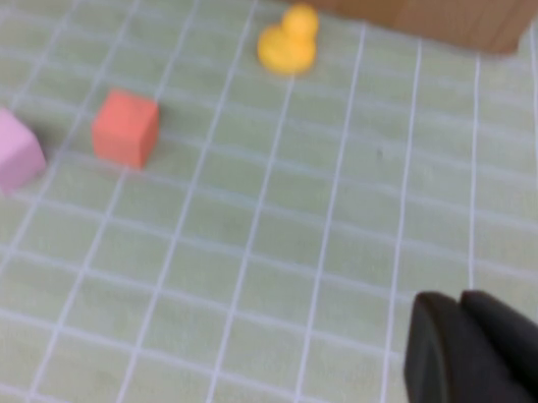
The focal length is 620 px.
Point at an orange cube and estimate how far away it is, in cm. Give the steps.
Location: (126, 128)
Edges: (114, 162), (136, 96)
Apparent size = √((136 - 114)² + (162 - 96)²) = 70 px
True size ≈ 4.8 cm
Distance = focal length · true size / apparent size = 620 · 4.8 / 70 = 42.5 cm
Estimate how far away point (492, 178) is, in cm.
45.2
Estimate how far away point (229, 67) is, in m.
0.49
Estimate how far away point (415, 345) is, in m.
0.11
